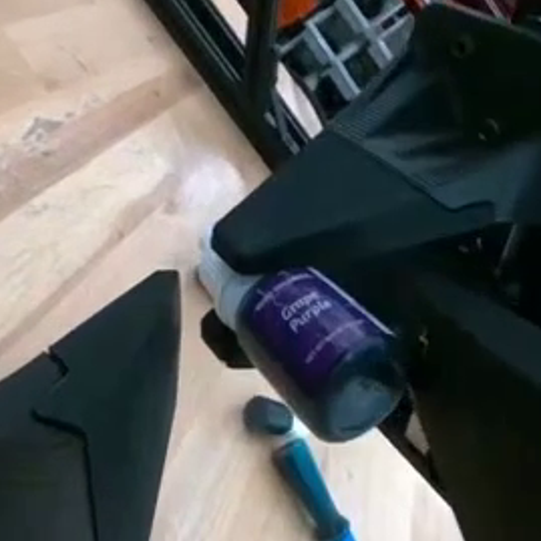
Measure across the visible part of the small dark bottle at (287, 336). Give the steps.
True size ≈ 1.7 cm
Opposite edges: (257, 367), (337, 288)
Size in the image = sqrt((337 - 257)^2 + (367 - 288)^2) = 112 px
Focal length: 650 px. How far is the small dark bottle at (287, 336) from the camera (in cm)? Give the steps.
Depth = focal length * true size / size in the image = 650 * 1.7 / 112 = 9.9 cm
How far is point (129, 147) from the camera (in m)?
0.416
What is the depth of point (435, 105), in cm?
14.0
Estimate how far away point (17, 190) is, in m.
0.324
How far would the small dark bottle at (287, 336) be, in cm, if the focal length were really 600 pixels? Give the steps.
Depth = focal length * true size / size in the image = 600 * 1.7 / 112 = 9.1 cm
